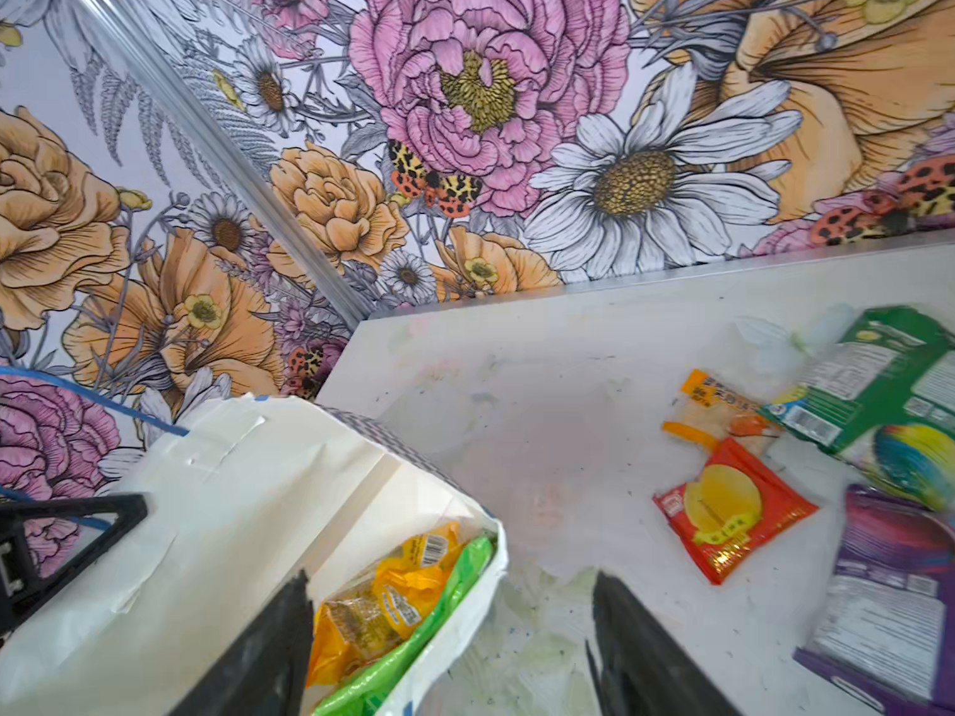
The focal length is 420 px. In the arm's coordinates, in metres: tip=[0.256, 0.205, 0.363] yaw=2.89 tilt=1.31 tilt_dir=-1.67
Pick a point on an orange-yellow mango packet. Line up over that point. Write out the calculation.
Orange-yellow mango packet: at (717, 414)
Spot straight below the gripper: below the picture
Offset right in the picture ≈ 0.127 m
Offset up in the picture ≈ 0.239 m
Picture right, in the arm's axes = (cos(yaw), sin(yaw)) = (cos(2.89), sin(2.89)) = (-0.969, 0.249)
Picture up, in the arm's axes = (-sin(yaw), cos(yaw)) = (-0.249, -0.969)
Move = offset right × picture right + offset up × picture up = 0.127 × (-0.969, 0.249) + 0.239 × (-0.249, -0.969) = (-0.183, -0.200) m
Goal = tip + move = (0.256, 0.205) + (-0.183, -0.200) = (0.073, 0.005) m
Length of the move = √((-0.183)² + (-0.200)²) = 0.271 m
Lined up to begin with (within 0.02 m)? 0.271 ≥ 0.02, so no
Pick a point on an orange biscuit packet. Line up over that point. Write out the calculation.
Orange biscuit packet: at (729, 509)
Spot straight below the gripper: below the picture
Offset right in the picture ≈ 0.099 m
Offset up in the picture ≈ 0.148 m
Picture right, in the arm's axes = (cos(yaw), sin(yaw)) = (cos(2.89), sin(2.89)) = (-0.969, 0.249)
Picture up, in the arm's axes = (-sin(yaw), cos(yaw)) = (-0.249, -0.969)
Move = offset right × picture right + offset up × picture up = 0.099 × (-0.969, 0.249) + 0.148 × (-0.249, -0.969) = (-0.133, -0.119) m
Goal = tip + move = (0.256, 0.205) + (-0.133, -0.119) = (0.123, 0.086) m
Length of the move = √((-0.133)² + (-0.119)²) = 0.178 m
Lined up to begin with (within 0.02 m)? 0.178 ≥ 0.02, so no
